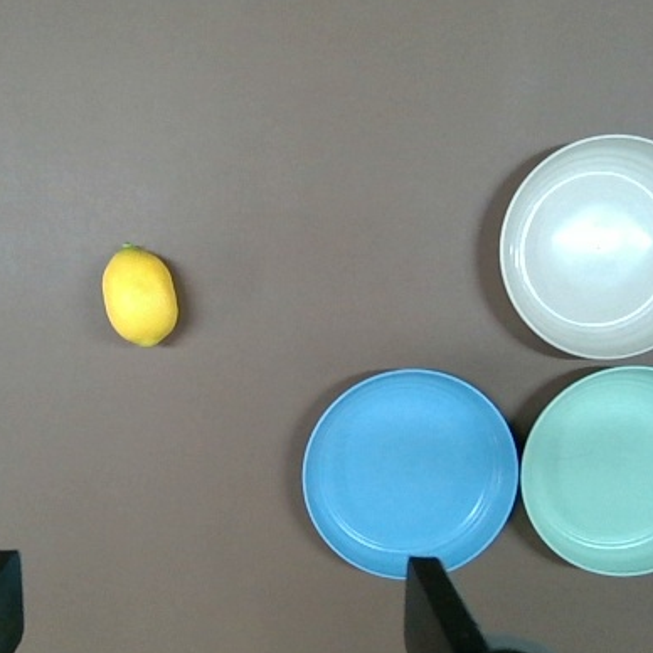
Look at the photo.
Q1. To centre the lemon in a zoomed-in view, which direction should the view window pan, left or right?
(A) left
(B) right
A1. A

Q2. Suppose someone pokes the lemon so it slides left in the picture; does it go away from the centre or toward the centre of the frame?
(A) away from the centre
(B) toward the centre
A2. A

